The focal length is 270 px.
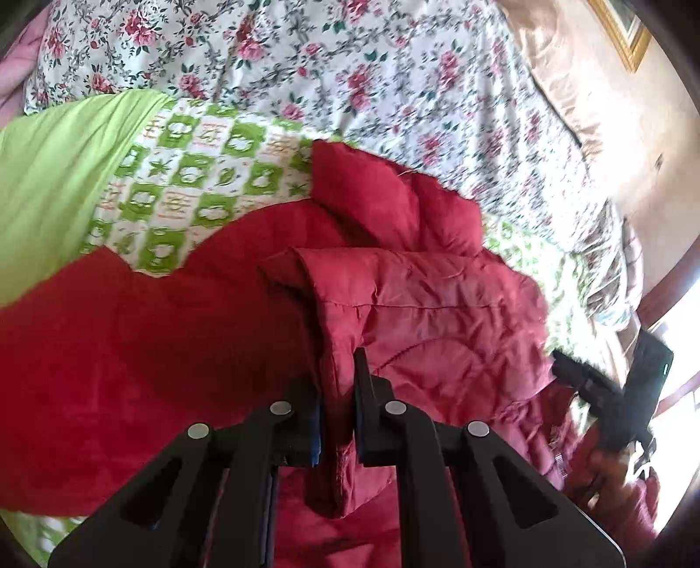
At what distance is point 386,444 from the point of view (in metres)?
0.067

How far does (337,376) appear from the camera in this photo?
0.312 feet

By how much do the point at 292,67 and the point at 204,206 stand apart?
185mm

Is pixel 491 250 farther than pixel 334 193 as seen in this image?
Yes

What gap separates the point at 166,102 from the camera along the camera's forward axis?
0.699ft

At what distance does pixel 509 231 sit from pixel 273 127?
456mm

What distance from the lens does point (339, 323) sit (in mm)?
115

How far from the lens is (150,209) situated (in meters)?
0.203

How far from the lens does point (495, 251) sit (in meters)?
0.422

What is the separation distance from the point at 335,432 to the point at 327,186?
0.766 feet

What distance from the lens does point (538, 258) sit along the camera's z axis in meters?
0.480

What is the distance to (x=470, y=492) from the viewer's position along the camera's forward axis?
1.92 inches

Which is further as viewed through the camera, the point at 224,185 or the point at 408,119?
the point at 408,119

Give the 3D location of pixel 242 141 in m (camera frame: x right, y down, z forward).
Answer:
(-0.105, -0.161, 0.257)

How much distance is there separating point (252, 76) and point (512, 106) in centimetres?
36.1

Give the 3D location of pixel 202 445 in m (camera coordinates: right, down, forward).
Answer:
(-0.037, 0.044, 0.059)

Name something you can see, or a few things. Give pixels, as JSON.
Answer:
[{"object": "red jacket", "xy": [416, 306]}]

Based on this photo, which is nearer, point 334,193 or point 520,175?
point 334,193
